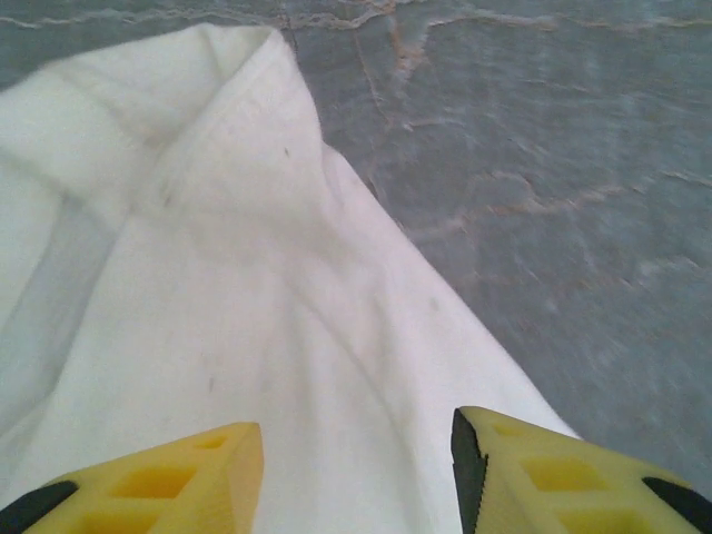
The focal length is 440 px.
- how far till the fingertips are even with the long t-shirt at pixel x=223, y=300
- 47 mm.
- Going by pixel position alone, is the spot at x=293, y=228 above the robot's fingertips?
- Yes.
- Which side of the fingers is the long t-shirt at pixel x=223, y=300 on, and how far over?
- Left by 41 mm.
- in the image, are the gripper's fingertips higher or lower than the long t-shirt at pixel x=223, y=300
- Lower.
